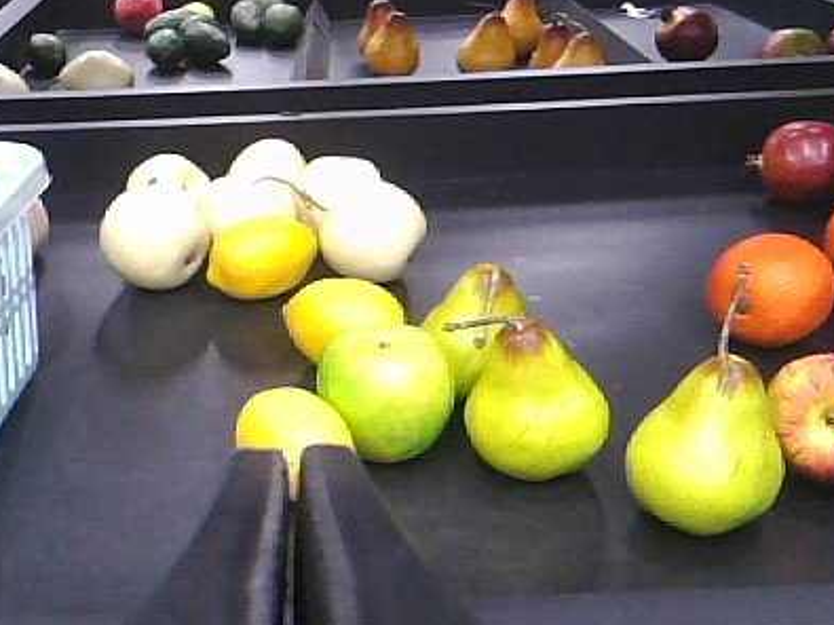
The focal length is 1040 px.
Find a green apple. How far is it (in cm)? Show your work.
Location: (385, 379)
Opposite edges: (352, 330), (429, 446)
Size in the image = √((429 - 352)² + (446 - 330)²) = 139 px
Real size ≈ 8.0 cm
Depth = focal length · real size / size in the image = 1040 · 8.0 / 139 = 59.9 cm
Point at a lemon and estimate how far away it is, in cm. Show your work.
Location: (262, 254)
Opposite edges: (210, 257), (313, 257)
Size in the image = 313 - 210 = 103 px
Real size ≈ 8.1 cm
Depth = focal length · real size / size in the image = 1040 · 8.1 / 103 = 81.8 cm
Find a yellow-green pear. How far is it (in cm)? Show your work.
Location: (535, 412)
Opposite edges: (486, 363), (586, 463)
Size in the image = √((586 - 486)² + (463 - 363)²) = 141 px
Real size ≈ 7.5 cm
Depth = focal length · real size / size in the image = 1040 · 7.5 / 141 = 55.3 cm
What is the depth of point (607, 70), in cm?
114.4
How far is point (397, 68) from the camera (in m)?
1.412
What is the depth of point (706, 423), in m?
0.518
